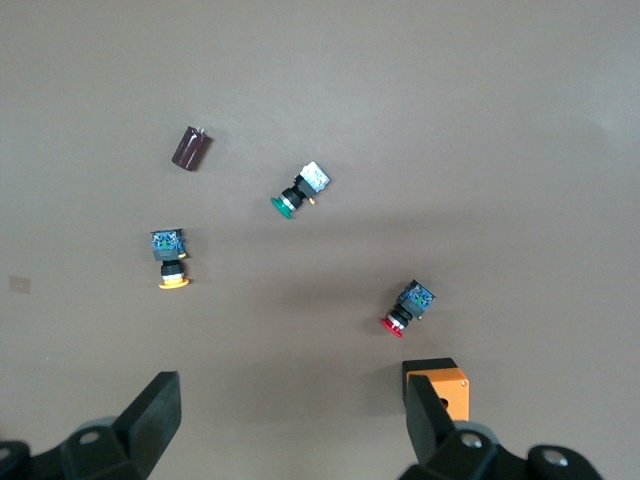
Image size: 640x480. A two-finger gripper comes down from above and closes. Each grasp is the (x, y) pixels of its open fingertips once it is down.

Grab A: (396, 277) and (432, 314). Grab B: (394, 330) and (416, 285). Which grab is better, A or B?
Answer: A

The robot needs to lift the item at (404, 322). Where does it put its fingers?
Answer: [[390, 295], [422, 317]]

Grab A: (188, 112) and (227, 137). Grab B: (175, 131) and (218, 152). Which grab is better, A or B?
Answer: B

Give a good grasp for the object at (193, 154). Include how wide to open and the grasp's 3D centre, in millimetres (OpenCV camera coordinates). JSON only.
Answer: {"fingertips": [[176, 139], [210, 159]], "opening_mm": 50, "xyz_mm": [-170, -121, 508]}

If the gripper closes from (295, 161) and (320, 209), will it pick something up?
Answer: Yes

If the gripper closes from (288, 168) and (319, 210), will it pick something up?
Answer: Yes

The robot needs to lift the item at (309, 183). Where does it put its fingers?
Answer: [[287, 175], [318, 208]]

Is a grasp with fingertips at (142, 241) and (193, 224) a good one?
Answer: Yes

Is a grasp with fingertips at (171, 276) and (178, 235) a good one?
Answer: No

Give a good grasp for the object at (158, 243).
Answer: [[149, 264], [201, 254]]

